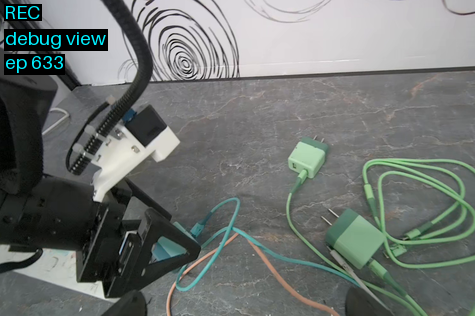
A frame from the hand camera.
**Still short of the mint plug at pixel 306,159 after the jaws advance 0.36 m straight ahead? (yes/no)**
No

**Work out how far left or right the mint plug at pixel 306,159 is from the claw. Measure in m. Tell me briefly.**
For the mint plug at pixel 306,159: 0.082 m to the right.

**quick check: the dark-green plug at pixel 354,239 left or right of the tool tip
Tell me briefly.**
My answer: right.

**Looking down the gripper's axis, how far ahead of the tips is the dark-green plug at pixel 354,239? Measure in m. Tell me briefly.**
The dark-green plug at pixel 354,239 is 0.112 m ahead.

